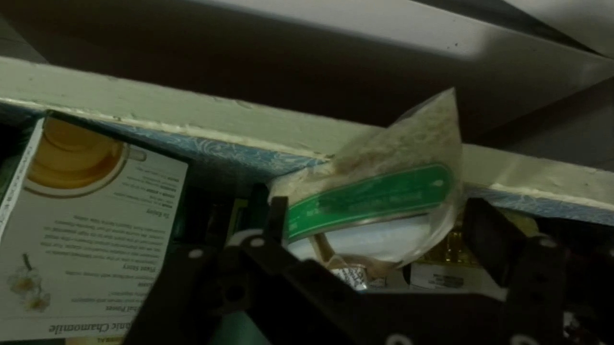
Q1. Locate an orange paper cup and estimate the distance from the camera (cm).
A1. not in this picture

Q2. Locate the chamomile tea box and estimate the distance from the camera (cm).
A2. (91,230), 17.9 cm

